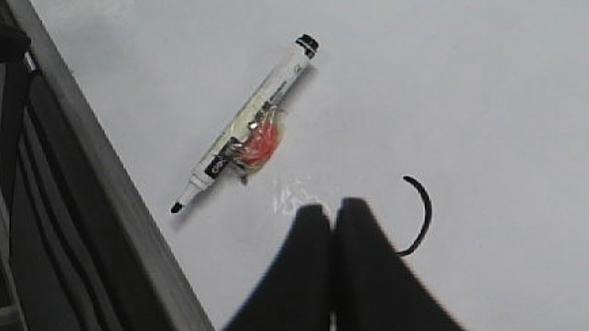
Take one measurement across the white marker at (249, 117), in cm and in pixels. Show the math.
Real size ≈ 14.0 cm
Endpoints: (172, 212), (314, 39)
Apparent size = √((314 − 172)² + (212 − 39)²) = 224 px
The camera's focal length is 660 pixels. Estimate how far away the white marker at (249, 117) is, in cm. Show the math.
Distance = focal length × real size / apparent size = 660 × 14.0 / 224 = 41.2 cm
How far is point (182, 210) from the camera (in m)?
0.431
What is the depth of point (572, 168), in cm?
33.9
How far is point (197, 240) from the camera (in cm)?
41.3
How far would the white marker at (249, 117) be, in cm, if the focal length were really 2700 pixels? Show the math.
Distance = focal length × real size / apparent size = 2700 × 14.0 / 224 = 168.8 cm
